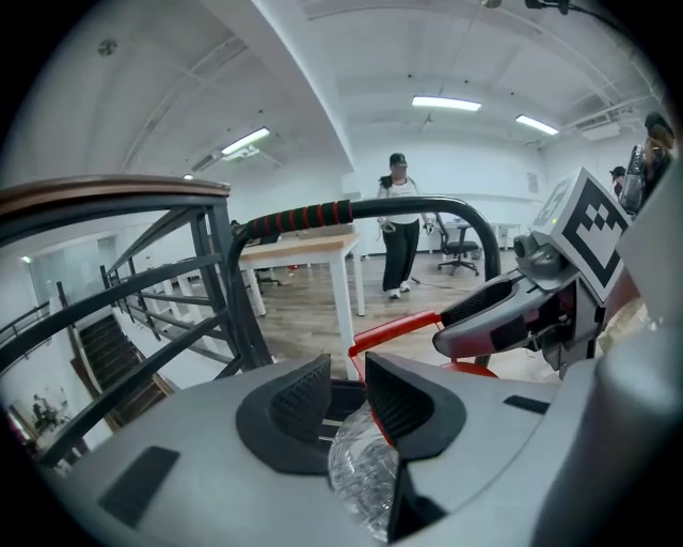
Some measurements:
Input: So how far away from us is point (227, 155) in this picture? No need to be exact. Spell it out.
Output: two hundred fifty-one centimetres
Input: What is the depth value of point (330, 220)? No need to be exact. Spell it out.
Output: twenty-five centimetres
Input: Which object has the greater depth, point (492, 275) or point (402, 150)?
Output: point (402, 150)
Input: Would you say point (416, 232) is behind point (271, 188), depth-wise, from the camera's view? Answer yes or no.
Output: no
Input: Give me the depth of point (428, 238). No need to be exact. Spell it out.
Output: three hundred seventy-two centimetres
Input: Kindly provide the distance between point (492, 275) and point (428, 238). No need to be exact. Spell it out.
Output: four hundred five centimetres
